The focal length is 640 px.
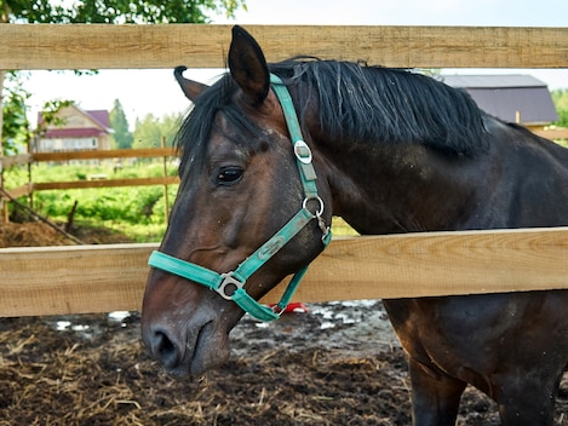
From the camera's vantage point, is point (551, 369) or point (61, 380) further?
point (61, 380)

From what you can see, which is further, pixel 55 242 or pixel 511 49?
pixel 55 242

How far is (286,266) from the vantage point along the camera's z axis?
1.78 metres

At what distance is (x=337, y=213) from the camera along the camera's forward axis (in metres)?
2.12

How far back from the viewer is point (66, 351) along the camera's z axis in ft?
16.2

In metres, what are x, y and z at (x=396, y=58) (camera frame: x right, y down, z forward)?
(0.38, -0.51, 2.12)

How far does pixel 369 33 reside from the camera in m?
2.09

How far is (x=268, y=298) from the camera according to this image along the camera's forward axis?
6.32 feet

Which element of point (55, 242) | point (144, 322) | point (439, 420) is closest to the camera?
point (144, 322)

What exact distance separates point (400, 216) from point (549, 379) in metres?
0.78

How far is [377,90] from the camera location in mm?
2065

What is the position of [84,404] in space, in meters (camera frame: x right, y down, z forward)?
(-1.23, 1.18, 3.88)

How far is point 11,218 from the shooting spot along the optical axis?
9.85 meters

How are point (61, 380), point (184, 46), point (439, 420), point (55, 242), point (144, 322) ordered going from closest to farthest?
point (144, 322) < point (184, 46) < point (439, 420) < point (61, 380) < point (55, 242)

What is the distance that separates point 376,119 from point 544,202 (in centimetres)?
77

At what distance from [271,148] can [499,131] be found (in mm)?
1110

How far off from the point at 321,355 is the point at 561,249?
315cm

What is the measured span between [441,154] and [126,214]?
11892 mm

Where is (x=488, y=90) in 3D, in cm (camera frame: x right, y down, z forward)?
(1071, -643, 3341)

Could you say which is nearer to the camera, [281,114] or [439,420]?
[281,114]

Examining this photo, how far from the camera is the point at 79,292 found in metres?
1.72

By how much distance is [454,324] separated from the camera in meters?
2.18

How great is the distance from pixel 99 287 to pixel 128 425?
2108mm
